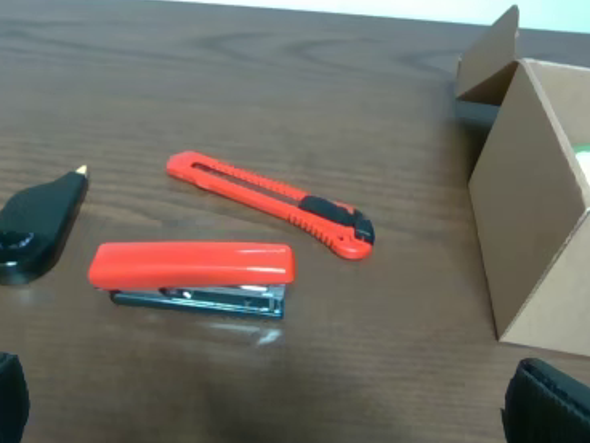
Input: Suppose the red box cutter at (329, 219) is moved to where the red stapler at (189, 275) now sits. Which way does it go in the image, right or left?
A) right B) left
Output: B
Input: Which is nearer the left edge of the frame, the red stapler or the red box cutter?
A) the red box cutter B) the red stapler
Output: B
